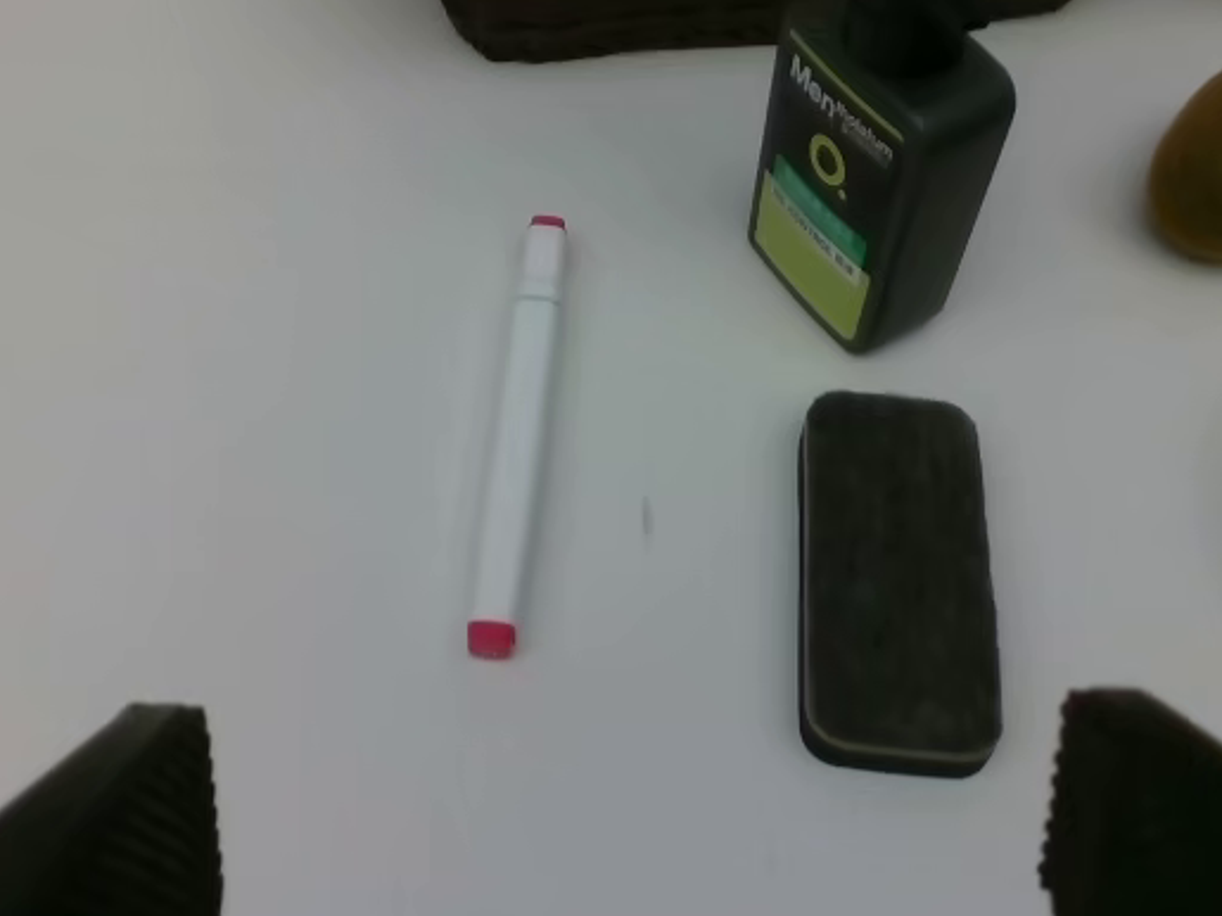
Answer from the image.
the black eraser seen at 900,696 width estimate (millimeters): 51
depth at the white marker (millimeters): 415
